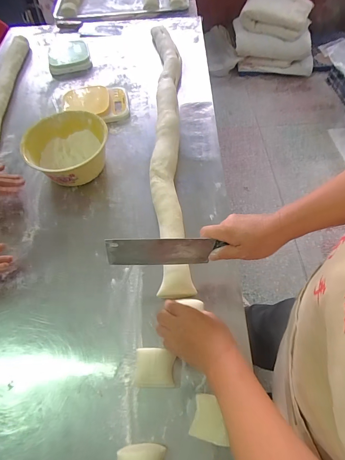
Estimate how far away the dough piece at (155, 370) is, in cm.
48.5
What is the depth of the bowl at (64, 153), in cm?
72.2
